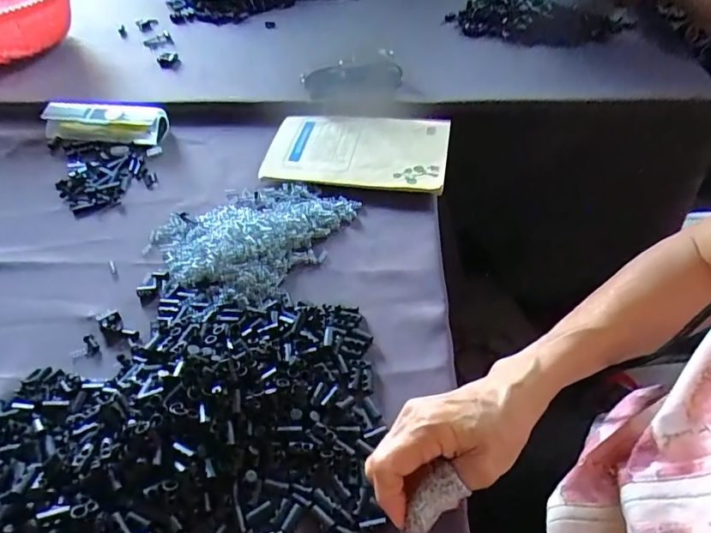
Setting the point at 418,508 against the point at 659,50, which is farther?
the point at 659,50

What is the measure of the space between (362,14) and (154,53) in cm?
33.4

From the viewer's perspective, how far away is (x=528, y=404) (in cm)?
32.2

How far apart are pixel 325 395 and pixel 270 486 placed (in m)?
0.074

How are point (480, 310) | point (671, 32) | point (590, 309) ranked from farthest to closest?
point (480, 310) → point (671, 32) → point (590, 309)

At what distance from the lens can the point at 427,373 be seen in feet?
1.324

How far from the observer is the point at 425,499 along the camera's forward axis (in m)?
0.299

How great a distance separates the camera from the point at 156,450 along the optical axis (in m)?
0.327

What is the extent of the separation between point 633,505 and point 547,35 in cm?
69.6

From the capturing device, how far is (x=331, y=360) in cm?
40.3

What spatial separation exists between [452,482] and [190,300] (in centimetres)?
28.0

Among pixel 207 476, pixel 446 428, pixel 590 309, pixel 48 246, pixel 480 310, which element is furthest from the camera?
pixel 480 310

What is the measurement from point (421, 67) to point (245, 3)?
0.310m

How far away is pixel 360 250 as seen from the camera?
0.500 meters

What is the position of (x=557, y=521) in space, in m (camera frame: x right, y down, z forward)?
(0.139, 0.176, 0.341)

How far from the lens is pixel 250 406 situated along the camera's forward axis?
363mm

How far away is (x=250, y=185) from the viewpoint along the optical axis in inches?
22.55

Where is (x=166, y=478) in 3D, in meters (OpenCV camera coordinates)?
(-0.122, 0.137, 0.320)

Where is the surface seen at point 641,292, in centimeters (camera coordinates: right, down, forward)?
(21.4, 2.0, 37.2)

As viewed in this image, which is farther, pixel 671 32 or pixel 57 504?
pixel 671 32

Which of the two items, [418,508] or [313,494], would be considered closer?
[418,508]

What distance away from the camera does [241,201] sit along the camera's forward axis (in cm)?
54.9

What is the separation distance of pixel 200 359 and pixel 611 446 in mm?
305
